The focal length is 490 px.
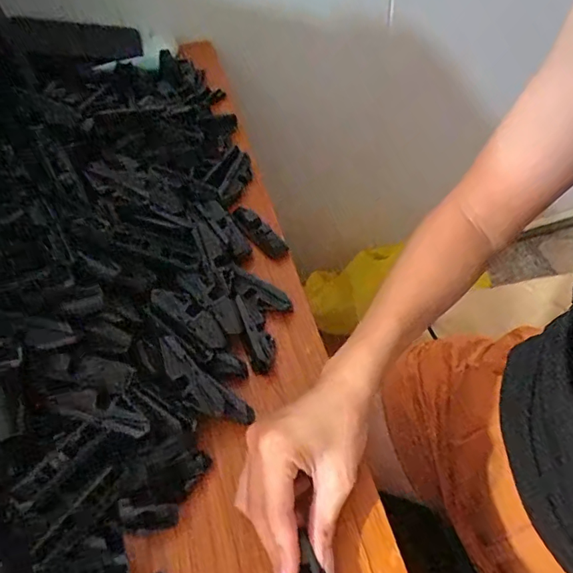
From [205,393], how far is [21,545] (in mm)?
142

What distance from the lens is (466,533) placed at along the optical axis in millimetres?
494

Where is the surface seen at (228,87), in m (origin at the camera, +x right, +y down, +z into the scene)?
(-0.073, -0.252, 0.620)

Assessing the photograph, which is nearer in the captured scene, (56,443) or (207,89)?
(56,443)

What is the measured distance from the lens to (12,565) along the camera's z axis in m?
0.29

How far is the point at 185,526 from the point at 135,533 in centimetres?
3.2

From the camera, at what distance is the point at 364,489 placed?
33.3 centimetres

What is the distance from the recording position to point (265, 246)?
45.4cm

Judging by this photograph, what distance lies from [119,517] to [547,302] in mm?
657

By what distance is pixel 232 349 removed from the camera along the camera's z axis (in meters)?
0.39

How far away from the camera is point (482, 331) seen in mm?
739

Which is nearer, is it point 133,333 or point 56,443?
point 56,443

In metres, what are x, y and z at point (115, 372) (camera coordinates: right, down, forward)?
(-0.120, 0.061, 0.343)

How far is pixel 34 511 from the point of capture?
311mm

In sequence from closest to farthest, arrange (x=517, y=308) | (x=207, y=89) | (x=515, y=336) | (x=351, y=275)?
(x=515, y=336) < (x=207, y=89) < (x=517, y=308) < (x=351, y=275)

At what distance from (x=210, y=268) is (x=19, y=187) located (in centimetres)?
16.0

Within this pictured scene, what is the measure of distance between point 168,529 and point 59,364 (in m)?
0.13

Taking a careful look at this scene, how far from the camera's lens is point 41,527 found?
307 millimetres

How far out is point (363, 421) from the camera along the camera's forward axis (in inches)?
12.20

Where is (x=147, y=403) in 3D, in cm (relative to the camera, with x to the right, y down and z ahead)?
(-9.5, 8.0, 33.4)

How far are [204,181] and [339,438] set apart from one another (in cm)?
30.3

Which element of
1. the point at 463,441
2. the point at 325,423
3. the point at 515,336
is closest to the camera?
the point at 325,423

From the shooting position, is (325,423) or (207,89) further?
(207,89)
